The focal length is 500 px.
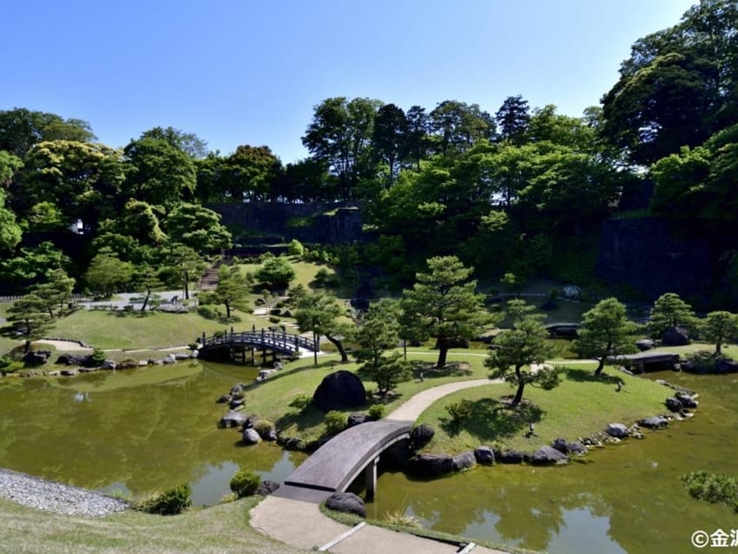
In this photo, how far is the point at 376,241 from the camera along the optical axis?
5980 cm

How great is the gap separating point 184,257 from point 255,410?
79.9 ft

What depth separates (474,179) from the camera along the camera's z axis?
5588 cm

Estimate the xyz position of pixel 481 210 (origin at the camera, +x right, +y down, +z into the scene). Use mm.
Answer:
(12103, -7212, 54227)

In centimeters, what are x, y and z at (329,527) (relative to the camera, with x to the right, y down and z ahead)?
(-81, 516, 1030)

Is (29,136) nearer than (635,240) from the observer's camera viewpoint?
No

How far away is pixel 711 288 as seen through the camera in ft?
136

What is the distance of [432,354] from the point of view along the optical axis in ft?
92.5

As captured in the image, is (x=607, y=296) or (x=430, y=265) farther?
(x=607, y=296)

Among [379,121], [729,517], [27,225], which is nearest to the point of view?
[729,517]

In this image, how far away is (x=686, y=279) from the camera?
42583mm

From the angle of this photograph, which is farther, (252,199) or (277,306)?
(252,199)

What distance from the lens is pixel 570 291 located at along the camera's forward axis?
148 feet

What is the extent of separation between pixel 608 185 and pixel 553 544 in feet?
145

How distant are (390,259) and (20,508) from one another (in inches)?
1754

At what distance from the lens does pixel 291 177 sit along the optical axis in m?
68.7

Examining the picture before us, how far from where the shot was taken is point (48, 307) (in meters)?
34.0

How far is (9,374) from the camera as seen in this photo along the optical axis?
29047mm

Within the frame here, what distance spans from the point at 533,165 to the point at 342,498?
162 feet

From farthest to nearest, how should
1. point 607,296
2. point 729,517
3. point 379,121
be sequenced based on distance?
1. point 379,121
2. point 607,296
3. point 729,517

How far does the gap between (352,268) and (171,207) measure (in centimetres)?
2276

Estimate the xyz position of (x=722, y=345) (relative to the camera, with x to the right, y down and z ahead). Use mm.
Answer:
(21552, 4164, 30828)

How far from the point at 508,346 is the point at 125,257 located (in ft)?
143
